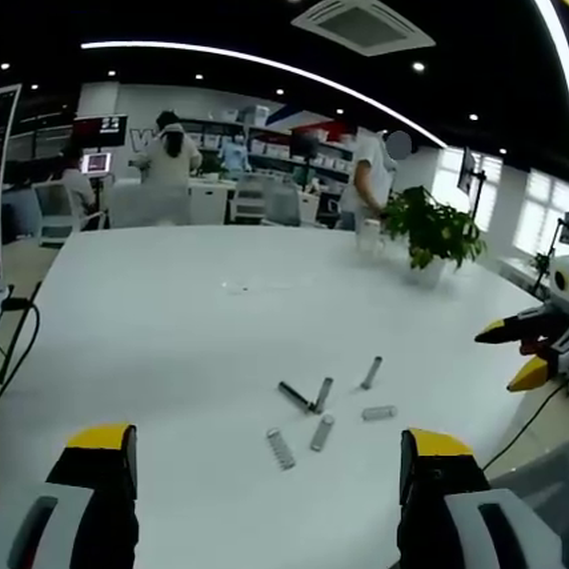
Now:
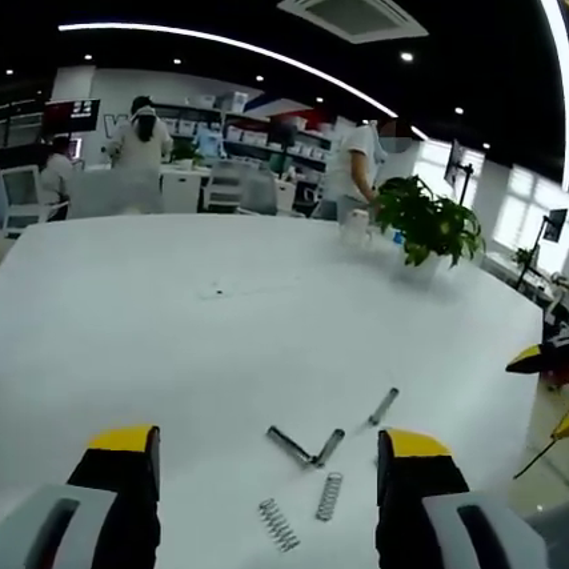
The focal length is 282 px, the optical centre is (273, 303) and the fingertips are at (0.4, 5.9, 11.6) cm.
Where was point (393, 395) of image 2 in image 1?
[378, 362]
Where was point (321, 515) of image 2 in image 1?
[315, 446]
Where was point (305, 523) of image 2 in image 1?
[302, 451]
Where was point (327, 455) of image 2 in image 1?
[322, 401]
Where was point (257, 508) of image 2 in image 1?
[265, 437]
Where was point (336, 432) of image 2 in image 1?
[326, 380]
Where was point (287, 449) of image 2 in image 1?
[293, 400]
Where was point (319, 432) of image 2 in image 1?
[316, 384]
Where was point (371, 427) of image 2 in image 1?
[363, 391]
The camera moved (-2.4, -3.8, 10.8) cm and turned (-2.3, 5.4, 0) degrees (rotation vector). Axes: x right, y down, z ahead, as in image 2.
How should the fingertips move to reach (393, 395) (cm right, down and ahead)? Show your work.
Same point in image 1: (378, 362)
Lens distortion: too large to triangulate
Depth by eye: about 29.6 cm
Right of the camera: about 14.0 cm
Down from the camera: about 10.7 cm
Offset = (right, down, depth) - fingertips = (14.0, 10.7, 29.6) - (0.4, 5.9, 11.6) = (13.6, 4.8, 18.0) cm
If I closed now, would that point be between the fingertips? no
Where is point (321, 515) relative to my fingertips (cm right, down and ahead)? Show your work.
Same point in image 1: (315, 446)
Lens distortion: too large to triangulate
Depth by eye: about 20.5 cm
Right of the camera: about 4.5 cm
Down from the camera: about 19.6 cm
Offset = (right, down, depth) - fingertips = (4.5, 19.6, 20.5) - (0.4, 5.9, 11.6) = (4.1, 13.7, 8.9) cm
If I closed now, would that point be between the fingertips? no
